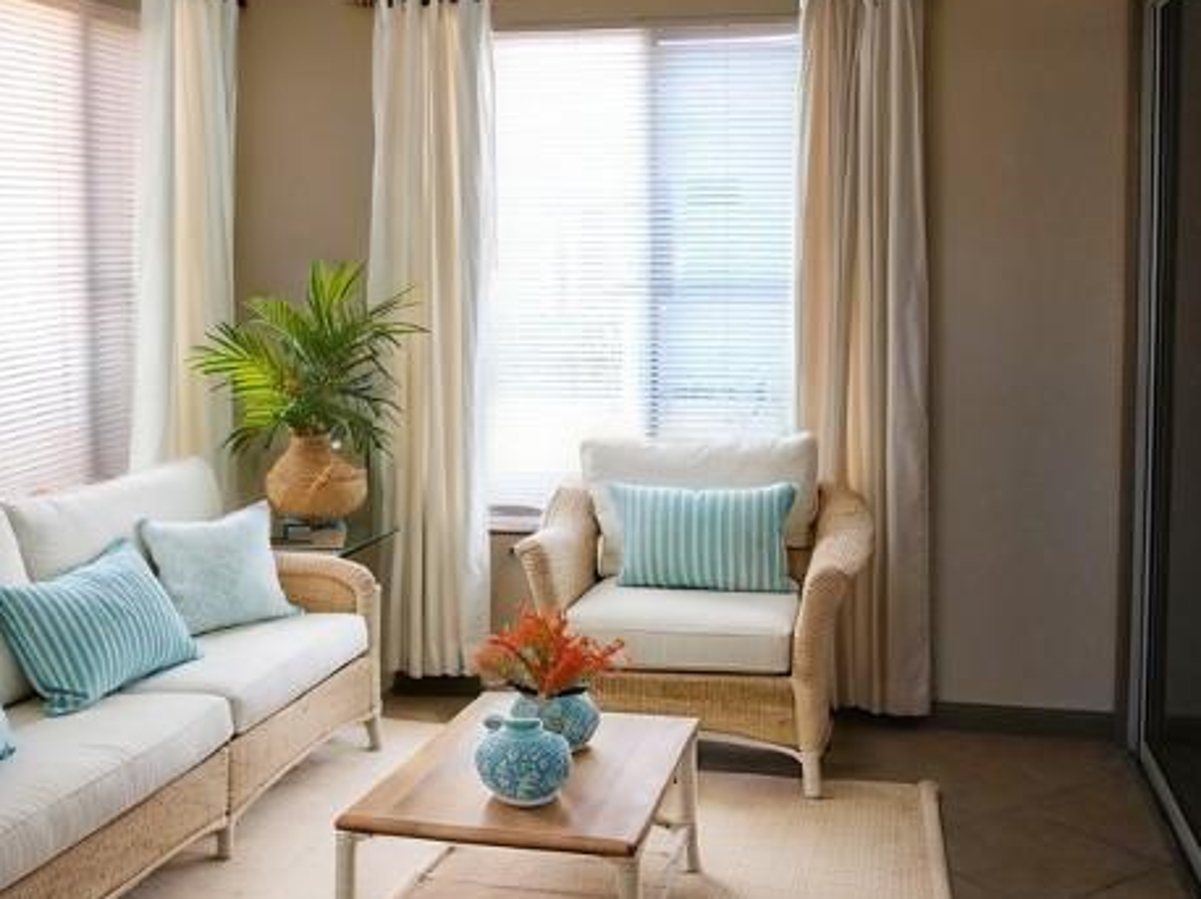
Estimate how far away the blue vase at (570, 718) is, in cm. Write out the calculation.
Edges: (572, 690), (572, 754)
Actual span ≈ 14.4 cm
Span in pixels = 754 - 690 = 64 px
Focal length ≈ 1510 px
Distance from the camera = focal length × actual span / span in pixels = 1510 × 14.4 / 64 = 339.8 cm
